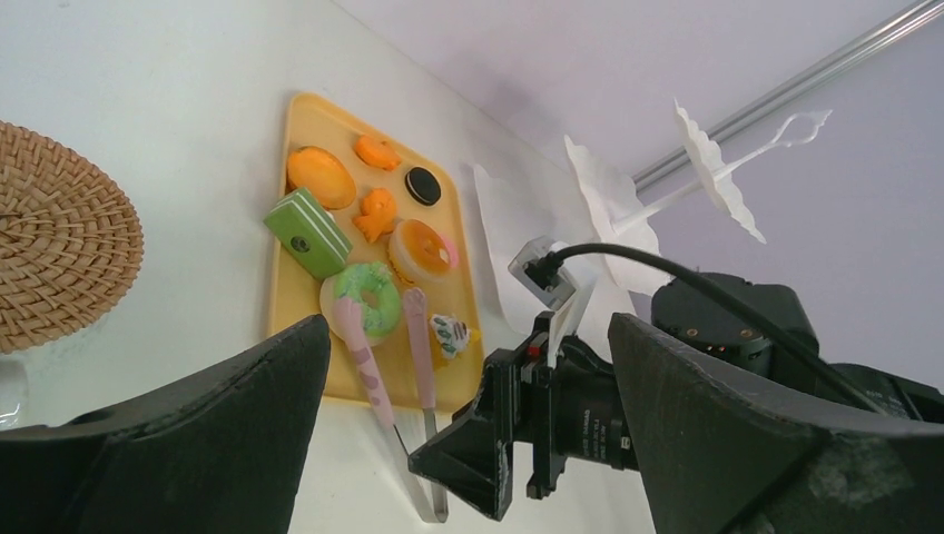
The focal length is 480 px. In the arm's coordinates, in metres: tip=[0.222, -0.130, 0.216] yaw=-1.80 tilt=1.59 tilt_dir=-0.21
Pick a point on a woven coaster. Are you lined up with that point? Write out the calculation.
Woven coaster: pixel (70, 225)
Spot straight below the gripper: (192, 478)
Offset right in the picture ≈ -0.107 m
Offset up in the picture ≈ 0.054 m
Picture right, in the arm's axes = (cos(yaw), sin(yaw)) = (cos(-1.80), sin(-1.80)) = (-0.227, -0.974)
Picture up, in the arm's axes = (-sin(yaw), cos(yaw)) = (0.974, -0.227)
Move = offset right × picture right + offset up × picture up = -0.107 × (-0.227, -0.974) + 0.054 × (0.974, -0.227) = (0.077, 0.092) m
New position = tip + move = (0.222, -0.130) + (0.077, 0.092) = (0.299, -0.038) m
Distance to move = √(0.077² + 0.092²) = 0.120 m
Lined up (within 0.02 m)? 0.120 ≥ 0.02, so no
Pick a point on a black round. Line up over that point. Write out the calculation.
Black round: pixel (424, 188)
Spot straight below the gripper: (192, 478)
Offset right in the picture ≈ 0.125 m
Offset up in the picture ≈ 0.342 m
Picture right, in the arm's axes = (cos(yaw), sin(yaw)) = (cos(-1.80), sin(-1.80)) = (-0.227, -0.974)
Picture up, in the arm's axes = (-sin(yaw), cos(yaw)) = (0.974, -0.227)
Move = offset right × picture right + offset up × picture up = 0.125 × (-0.227, -0.974) + 0.342 × (0.974, -0.227) = (0.305, -0.199) m
New position = tip + move = (0.222, -0.130) + (0.305, -0.199) = (0.527, -0.329) m
Distance to move = √(0.305² + (-0.199)²) = 0.364 m
Lined up before the move (within 0.02 m)? 0.364 ≥ 0.02, so no
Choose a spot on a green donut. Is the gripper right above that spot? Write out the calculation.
Green donut: pixel (362, 278)
Spot straight below the gripper: (192, 478)
Offset right in the picture ≈ 0.060 m
Offset up in the picture ≈ 0.160 m
Picture right, in the arm's axes = (cos(yaw), sin(yaw)) = (cos(-1.80), sin(-1.80)) = (-0.227, -0.974)
Picture up, in the arm's axes = (-sin(yaw), cos(yaw)) = (0.974, -0.227)
Move = offset right × picture right + offset up × picture up = 0.060 × (-0.227, -0.974) + 0.160 × (0.974, -0.227) = (0.142, -0.095) m
New position = tip + move = (0.222, -0.130) + (0.142, -0.095) = (0.364, -0.225) m
Distance to move = √(0.142² + (-0.095)²) = 0.171 m
Lined up (within 0.02 m)? 0.171 ≥ 0.02, so no
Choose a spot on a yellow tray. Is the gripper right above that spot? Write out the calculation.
Yellow tray: pixel (323, 127)
Spot straight below the gripper: (192, 478)
Offset right in the picture ≈ -0.001 m
Offset up in the picture ≈ 0.336 m
Picture right, in the arm's axes = (cos(yaw), sin(yaw)) = (cos(-1.80), sin(-1.80)) = (-0.227, -0.974)
Picture up, in the arm's axes = (-sin(yaw), cos(yaw)) = (0.974, -0.227)
Move = offset right × picture right + offset up × picture up = -0.001 × (-0.227, -0.974) + 0.336 × (0.974, -0.227) = (0.327, -0.075) m
New position = tip + move = (0.222, -0.130) + (0.327, -0.075) = (0.549, -0.205) m
Distance to move = √(0.327² + (-0.075)²) = 0.335 m
Lined up (within 0.02 m)? 0.335 ≥ 0.02, so no
